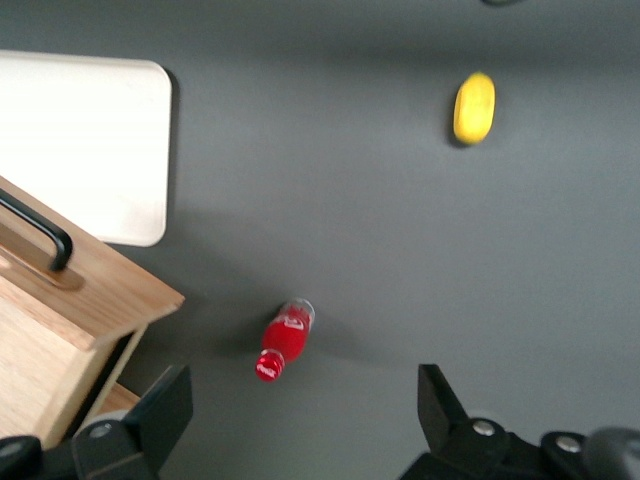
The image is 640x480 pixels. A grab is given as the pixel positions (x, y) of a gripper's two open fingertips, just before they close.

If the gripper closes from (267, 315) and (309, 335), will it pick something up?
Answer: No

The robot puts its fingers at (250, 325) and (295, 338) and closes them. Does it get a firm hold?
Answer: No

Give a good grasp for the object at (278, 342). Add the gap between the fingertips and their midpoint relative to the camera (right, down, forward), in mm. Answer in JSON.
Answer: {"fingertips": [[254, 343], [295, 364]], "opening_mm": 51, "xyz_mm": [-55, 127, 429]}

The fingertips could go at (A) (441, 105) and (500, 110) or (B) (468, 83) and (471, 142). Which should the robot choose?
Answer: A

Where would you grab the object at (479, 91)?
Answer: [[446, 109], [494, 112]]

